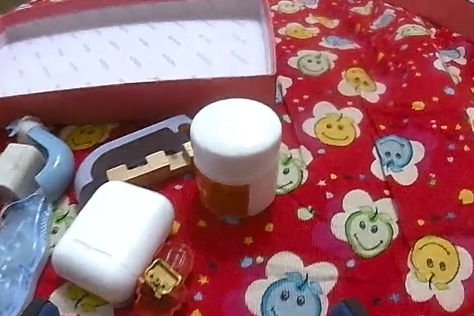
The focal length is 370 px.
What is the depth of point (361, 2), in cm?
40.8
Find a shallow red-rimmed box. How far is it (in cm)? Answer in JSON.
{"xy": [207, 36], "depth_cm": 29.4}
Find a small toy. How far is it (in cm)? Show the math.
Pixel: (160, 294)
Opposite edges: (145, 269), (187, 299)
Apparent size = √((187 − 145)² + (299 − 269)²) = 52 px
Actual size ≈ 2.1 cm
Depth = focal length × actual size / apparent size = 370 × 2.1 / 52 = 14.9 cm
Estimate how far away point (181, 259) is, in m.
0.159
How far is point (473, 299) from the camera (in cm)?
12.6
